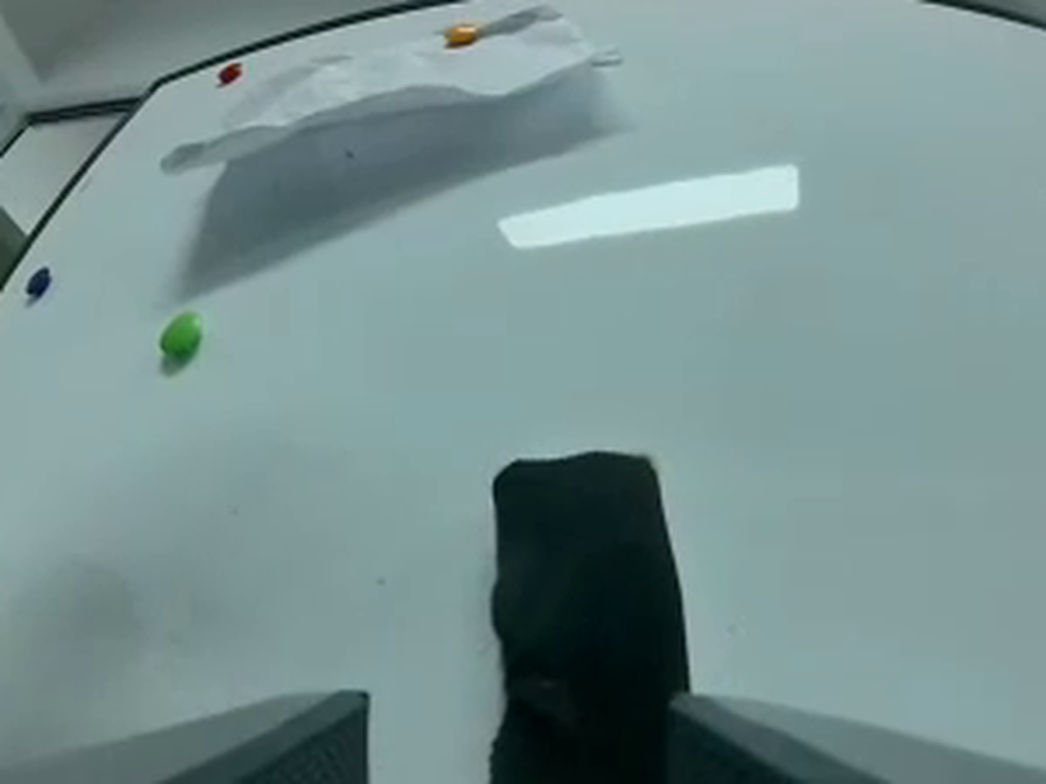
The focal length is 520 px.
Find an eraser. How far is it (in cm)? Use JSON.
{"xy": [578, 635], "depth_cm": 13.8}
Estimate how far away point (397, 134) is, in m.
0.337
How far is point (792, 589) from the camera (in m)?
0.162
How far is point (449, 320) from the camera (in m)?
0.247
